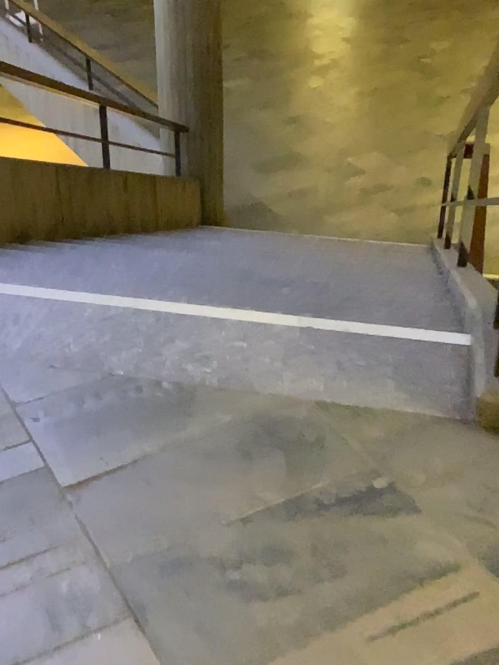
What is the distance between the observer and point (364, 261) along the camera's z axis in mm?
3846

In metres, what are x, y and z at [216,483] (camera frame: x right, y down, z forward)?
(-0.07, 0.30, 1.99)

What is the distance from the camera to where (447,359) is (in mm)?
2332

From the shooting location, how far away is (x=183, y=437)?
2.10 meters

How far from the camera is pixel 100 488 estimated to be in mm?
1968

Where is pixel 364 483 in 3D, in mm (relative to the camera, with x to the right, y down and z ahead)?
(229, 302, 1993)

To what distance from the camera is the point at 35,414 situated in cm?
215

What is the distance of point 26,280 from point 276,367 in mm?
909

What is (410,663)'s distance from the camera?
1637mm

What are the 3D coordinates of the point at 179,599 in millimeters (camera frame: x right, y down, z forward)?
(-124, 468, 1738)

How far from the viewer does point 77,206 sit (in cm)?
463

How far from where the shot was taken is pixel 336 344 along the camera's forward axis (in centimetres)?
237

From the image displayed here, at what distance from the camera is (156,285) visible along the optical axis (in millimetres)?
2986
